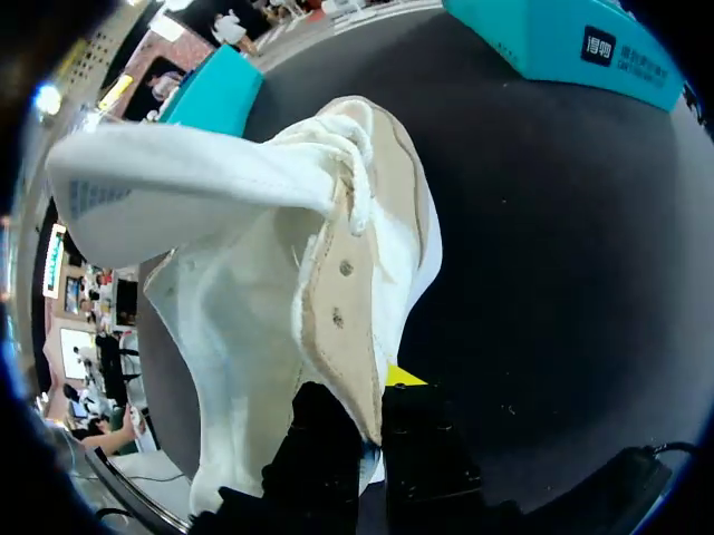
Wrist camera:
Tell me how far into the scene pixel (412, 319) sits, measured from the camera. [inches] 6.5 in.
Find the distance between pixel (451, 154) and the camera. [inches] 6.7 in.
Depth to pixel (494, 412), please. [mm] 130 mm.
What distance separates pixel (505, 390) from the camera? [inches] 5.2 in.
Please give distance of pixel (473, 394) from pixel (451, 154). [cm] 18.8 cm.
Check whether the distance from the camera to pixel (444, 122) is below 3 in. Nope.
